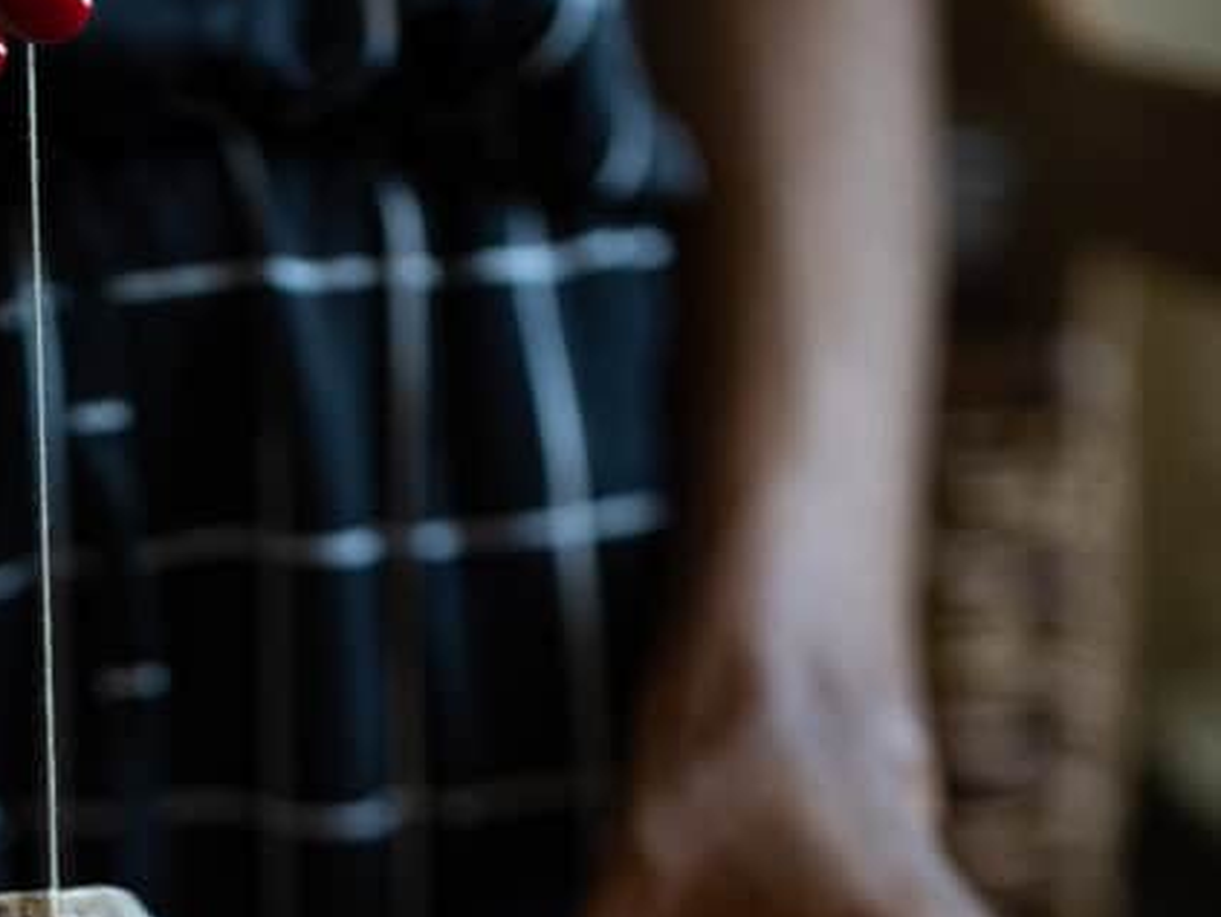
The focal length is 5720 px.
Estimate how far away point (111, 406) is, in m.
0.99
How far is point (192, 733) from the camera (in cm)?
102.3
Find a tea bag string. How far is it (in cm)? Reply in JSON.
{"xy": [41, 510], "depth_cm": 72.3}
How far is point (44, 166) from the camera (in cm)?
96.7
